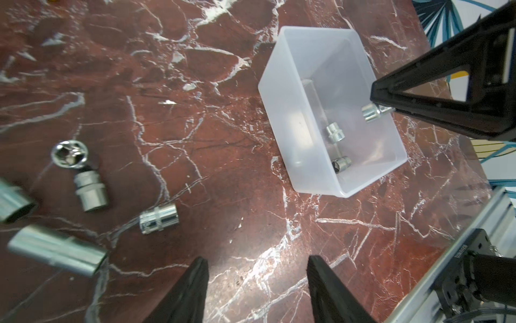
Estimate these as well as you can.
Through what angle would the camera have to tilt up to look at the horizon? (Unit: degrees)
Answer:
63
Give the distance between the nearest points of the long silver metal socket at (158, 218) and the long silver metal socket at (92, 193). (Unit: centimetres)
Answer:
2.4
